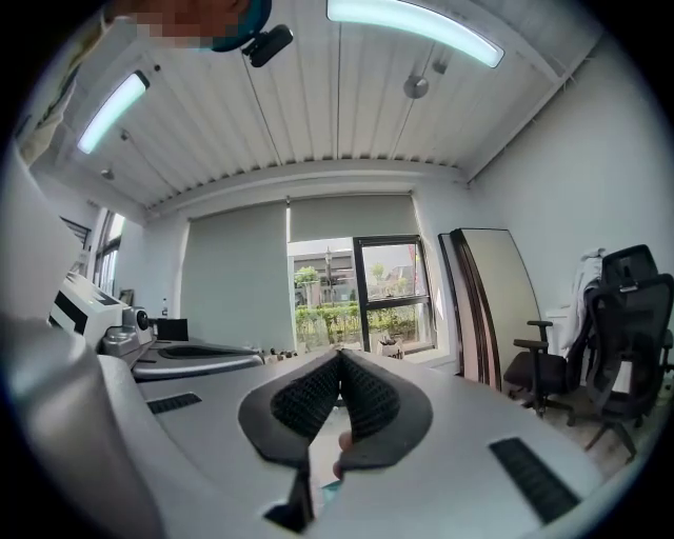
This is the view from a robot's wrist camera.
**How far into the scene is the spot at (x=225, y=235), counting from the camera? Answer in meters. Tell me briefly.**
Estimated at 2.07 metres.

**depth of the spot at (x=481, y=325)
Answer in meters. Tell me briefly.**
1.28 metres.

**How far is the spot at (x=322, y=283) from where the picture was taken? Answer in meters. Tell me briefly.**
The depth is 2.04 metres.

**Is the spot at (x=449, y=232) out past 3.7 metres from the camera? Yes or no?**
No

